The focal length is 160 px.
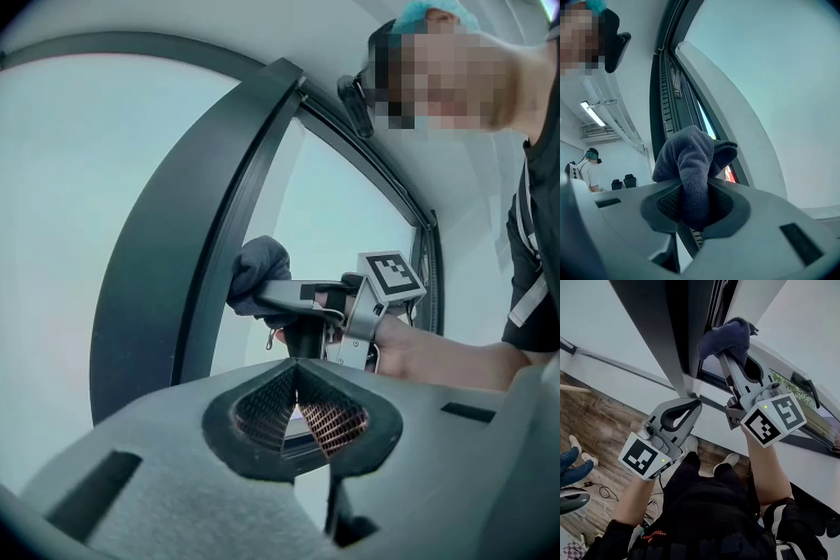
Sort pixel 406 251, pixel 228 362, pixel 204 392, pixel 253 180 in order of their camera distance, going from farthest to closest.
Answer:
pixel 406 251 → pixel 228 362 → pixel 253 180 → pixel 204 392

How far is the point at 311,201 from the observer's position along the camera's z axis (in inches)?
16.79

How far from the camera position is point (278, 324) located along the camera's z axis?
0.654 ft

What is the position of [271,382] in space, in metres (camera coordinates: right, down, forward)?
(-0.005, 0.054, 0.079)

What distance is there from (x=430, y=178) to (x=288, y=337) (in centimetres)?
84.6

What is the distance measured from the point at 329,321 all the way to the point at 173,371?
0.544 feet

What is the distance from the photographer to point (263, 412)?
7.3cm

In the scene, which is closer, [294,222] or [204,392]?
[204,392]

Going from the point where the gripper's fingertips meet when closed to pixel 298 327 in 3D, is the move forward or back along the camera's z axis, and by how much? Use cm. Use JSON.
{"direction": "forward", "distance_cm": 8.9}

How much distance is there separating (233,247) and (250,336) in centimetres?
24.7

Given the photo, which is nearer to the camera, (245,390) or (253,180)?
(245,390)

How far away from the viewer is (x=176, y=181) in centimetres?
13.6

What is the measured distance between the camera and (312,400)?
0.281ft

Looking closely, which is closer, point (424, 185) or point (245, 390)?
point (245, 390)

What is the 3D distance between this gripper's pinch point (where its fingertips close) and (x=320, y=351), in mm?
83

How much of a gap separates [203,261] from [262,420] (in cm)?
14.4

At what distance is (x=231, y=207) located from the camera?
0.186 m

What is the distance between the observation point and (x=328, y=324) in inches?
7.27

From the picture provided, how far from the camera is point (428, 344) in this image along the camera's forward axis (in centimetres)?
13.2

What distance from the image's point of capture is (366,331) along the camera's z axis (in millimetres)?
142

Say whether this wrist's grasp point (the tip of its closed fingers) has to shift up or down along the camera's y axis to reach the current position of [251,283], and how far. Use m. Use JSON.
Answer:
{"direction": "up", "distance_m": 0.048}

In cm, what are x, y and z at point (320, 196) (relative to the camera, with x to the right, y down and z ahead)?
(11.2, -24.3, 43.7)

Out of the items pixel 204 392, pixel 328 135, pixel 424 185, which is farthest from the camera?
pixel 424 185

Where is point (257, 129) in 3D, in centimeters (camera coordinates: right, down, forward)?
(-3.6, -21.1, 18.5)

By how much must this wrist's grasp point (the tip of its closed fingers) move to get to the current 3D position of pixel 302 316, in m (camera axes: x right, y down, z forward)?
(0.009, -0.007, 0.089)

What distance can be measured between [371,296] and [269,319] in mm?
120

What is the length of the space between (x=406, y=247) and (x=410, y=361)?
786mm
